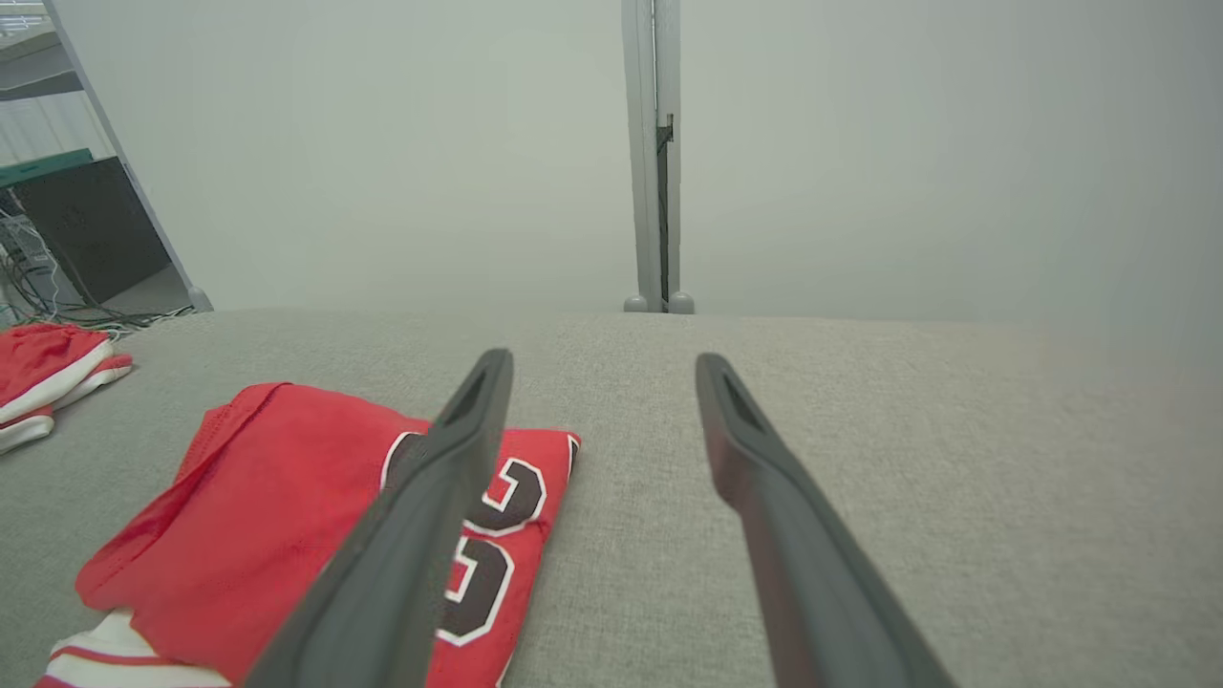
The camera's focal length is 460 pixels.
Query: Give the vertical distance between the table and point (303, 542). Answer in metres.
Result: Its height is 0.026 metres.
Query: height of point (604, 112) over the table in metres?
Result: Its height is 0.144 metres.
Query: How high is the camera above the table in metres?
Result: It's 0.193 metres up.
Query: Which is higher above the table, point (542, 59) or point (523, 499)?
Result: It's point (542, 59).
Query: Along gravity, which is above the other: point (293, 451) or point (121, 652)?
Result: It's point (293, 451).
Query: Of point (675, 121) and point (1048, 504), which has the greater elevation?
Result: Point (675, 121) is higher.
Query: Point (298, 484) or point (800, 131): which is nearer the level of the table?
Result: Point (298, 484) is lower.
